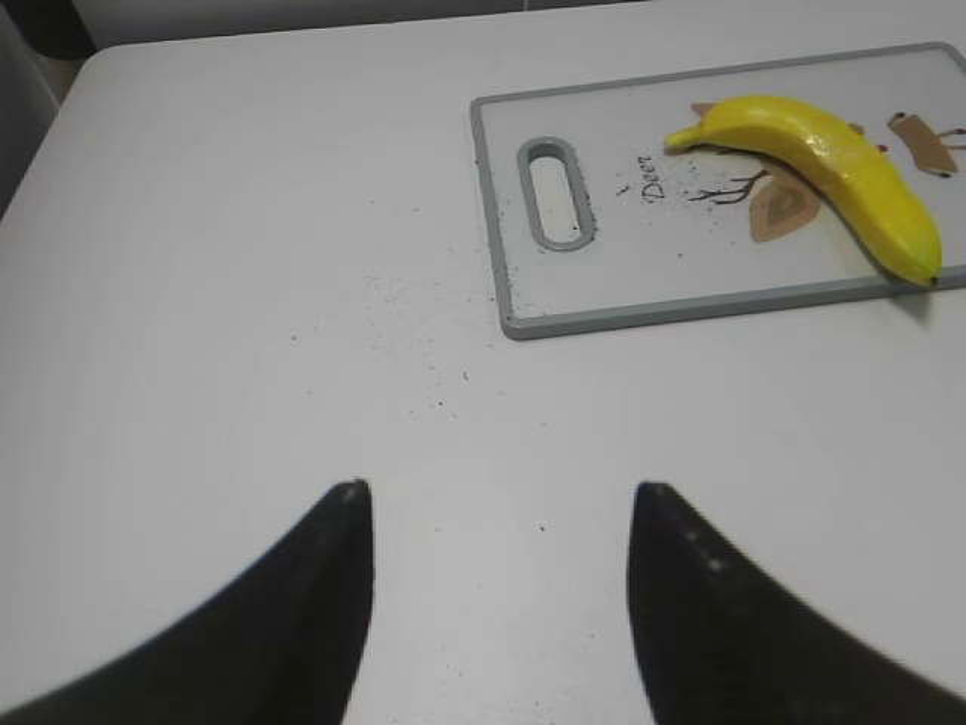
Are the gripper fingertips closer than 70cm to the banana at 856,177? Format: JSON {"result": true}
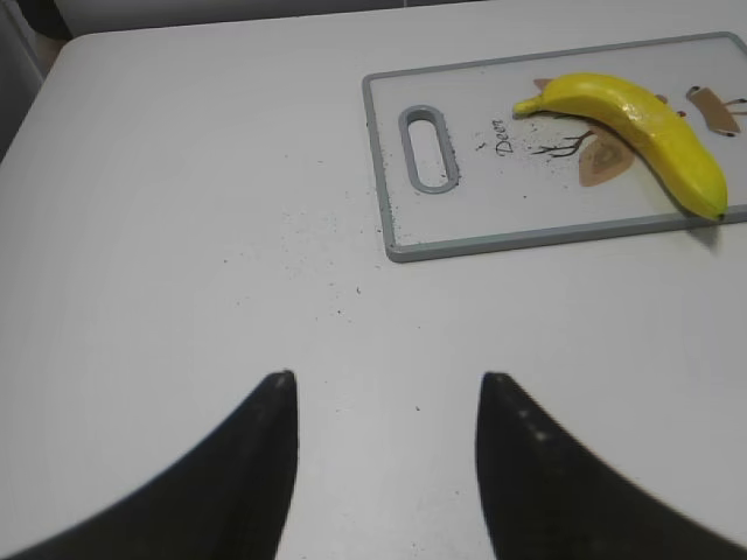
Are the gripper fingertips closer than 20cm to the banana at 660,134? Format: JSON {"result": false}
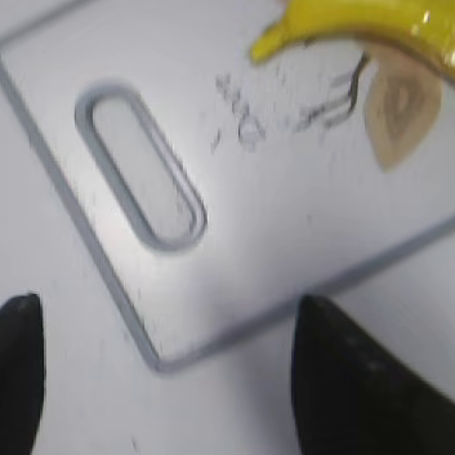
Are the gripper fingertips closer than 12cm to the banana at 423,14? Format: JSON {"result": false}
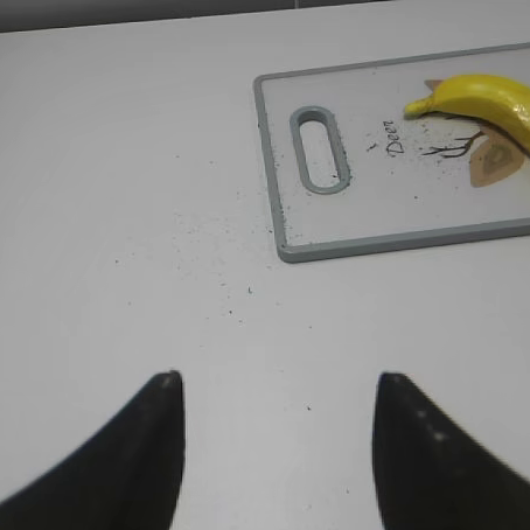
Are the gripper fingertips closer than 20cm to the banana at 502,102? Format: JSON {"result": false}
